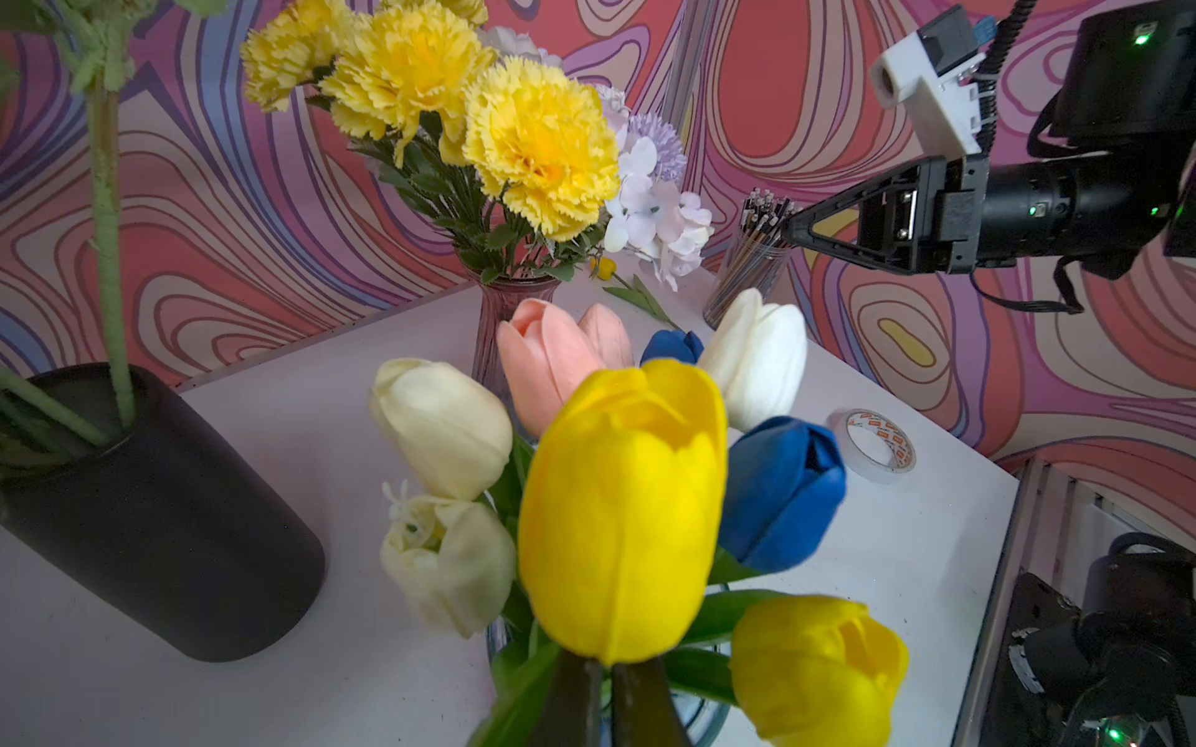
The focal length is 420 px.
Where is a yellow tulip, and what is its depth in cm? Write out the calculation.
Pixel: (820, 662)
Endpoints: (731, 671), (905, 671)
Size in pixels = 905 − 731 = 174 px
Actual size ≈ 4.0 cm
Distance = focal length × actual size ÷ size in pixels = 420 × 4.0 ÷ 174 = 9.7 cm
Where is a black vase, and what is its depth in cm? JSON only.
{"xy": [156, 520], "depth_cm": 21.1}
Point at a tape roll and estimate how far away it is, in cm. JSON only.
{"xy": [866, 421], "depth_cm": 55.3}
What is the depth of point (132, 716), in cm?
27.9
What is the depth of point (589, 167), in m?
0.183
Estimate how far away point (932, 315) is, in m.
0.604
